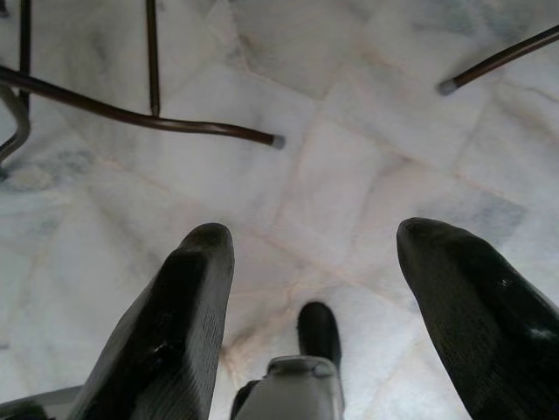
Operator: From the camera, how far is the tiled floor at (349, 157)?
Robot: ~26.5in
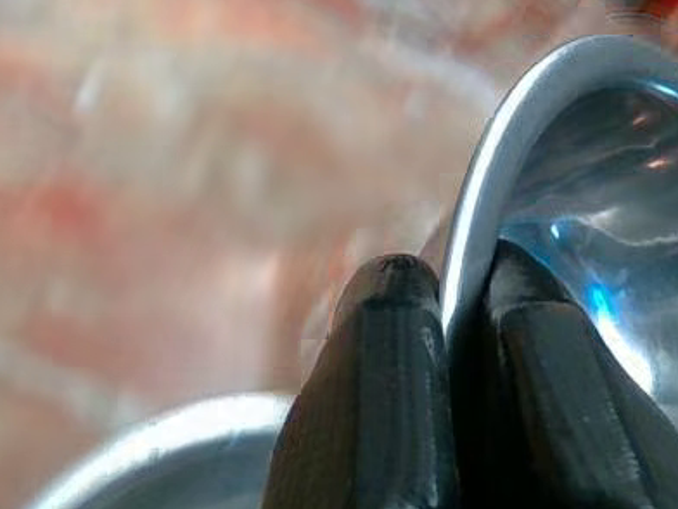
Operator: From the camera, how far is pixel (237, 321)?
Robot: ~10.6in
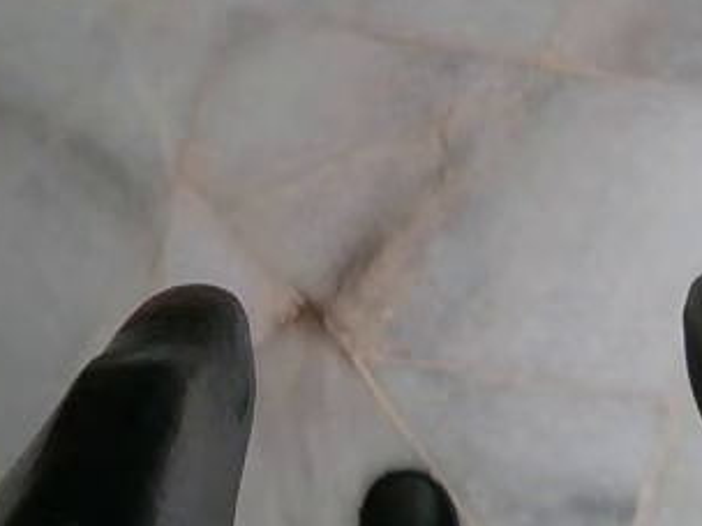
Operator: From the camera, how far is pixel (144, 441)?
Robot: ~2.6in
